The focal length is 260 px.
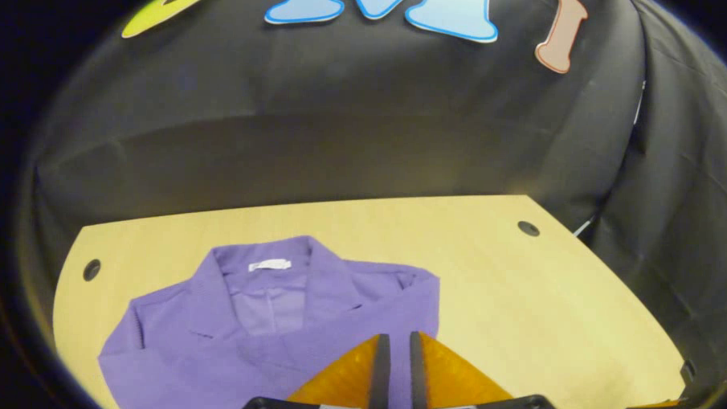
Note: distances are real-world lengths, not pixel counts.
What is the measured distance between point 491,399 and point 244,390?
0.701 ft

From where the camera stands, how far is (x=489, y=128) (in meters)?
0.487

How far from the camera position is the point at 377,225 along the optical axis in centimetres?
42.9

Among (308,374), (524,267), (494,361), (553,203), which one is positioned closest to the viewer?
(308,374)

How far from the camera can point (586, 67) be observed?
1.291ft

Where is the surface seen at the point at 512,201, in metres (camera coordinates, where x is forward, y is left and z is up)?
(0.565, -0.370, 0.017)

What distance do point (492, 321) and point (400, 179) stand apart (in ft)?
1.178

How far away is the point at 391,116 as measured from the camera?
17.28 inches

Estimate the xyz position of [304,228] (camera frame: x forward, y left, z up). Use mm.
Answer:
(408, 96, -42)

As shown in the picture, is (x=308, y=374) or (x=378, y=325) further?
(x=378, y=325)

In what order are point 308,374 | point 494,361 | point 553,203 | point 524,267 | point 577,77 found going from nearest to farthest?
point 308,374 < point 494,361 < point 524,267 < point 577,77 < point 553,203

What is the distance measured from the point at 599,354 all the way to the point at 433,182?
19.60 inches

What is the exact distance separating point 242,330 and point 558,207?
826 millimetres

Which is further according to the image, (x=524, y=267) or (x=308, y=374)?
(x=524, y=267)

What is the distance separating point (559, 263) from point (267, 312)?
18.87 inches

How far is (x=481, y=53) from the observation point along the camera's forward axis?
0.386 m

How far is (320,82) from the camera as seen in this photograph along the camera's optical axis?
1.267ft

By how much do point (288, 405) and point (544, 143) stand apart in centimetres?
72.6

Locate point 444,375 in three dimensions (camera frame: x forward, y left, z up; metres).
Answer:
(0.080, -0.031, -0.080)

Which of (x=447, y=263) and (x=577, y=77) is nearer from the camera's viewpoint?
(x=447, y=263)

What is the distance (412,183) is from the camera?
0.538 metres

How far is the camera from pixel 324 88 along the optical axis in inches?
15.45

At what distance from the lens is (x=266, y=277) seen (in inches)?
11.71
